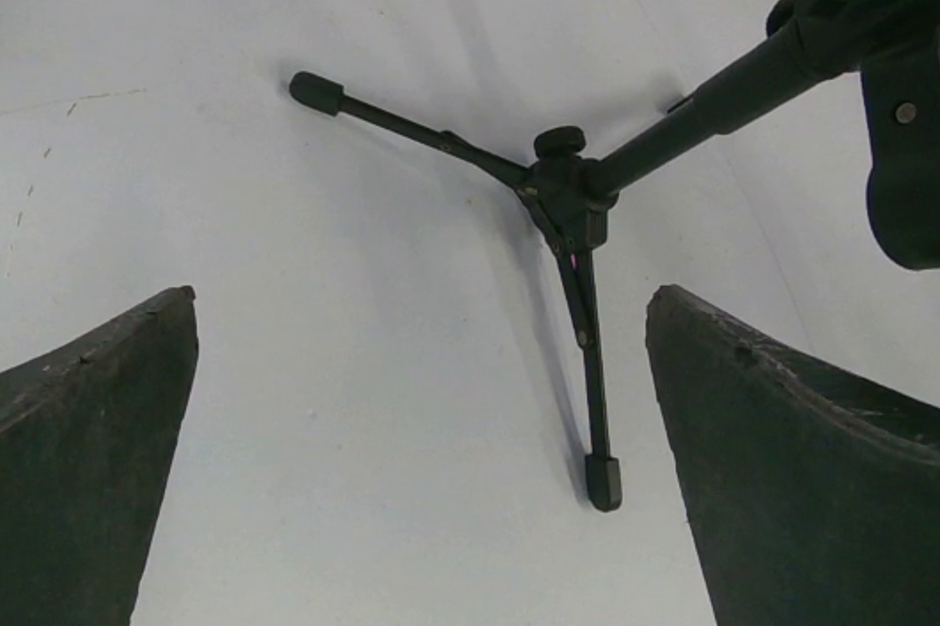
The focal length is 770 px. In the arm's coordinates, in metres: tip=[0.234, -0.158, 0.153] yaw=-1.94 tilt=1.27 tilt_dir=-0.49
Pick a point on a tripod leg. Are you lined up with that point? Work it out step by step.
Tripod leg: pixel (316, 93)
Spot straight below the gripper: (280, 402)
Offset right in the picture ≈ 0.004 m
Offset up in the picture ≈ 0.123 m
Picture right, in the arm's axes = (cos(yaw), sin(yaw)) = (cos(-1.94), sin(-1.94)) = (-0.361, -0.933)
Picture up, in the arm's axes = (-sin(yaw), cos(yaw)) = (0.933, -0.361)
Move = offset right × picture right + offset up × picture up = 0.004 × (-0.361, -0.933) + 0.123 × (0.933, -0.361) = (0.113, -0.048) m
New position = tip + move = (0.234, -0.158) + (0.113, -0.048) = (0.347, -0.206) m
Length of the move = √(0.113² + (-0.048)²) = 0.123 m
Lined up (within 0.02 m)? 0.123 ≥ 0.02, so no
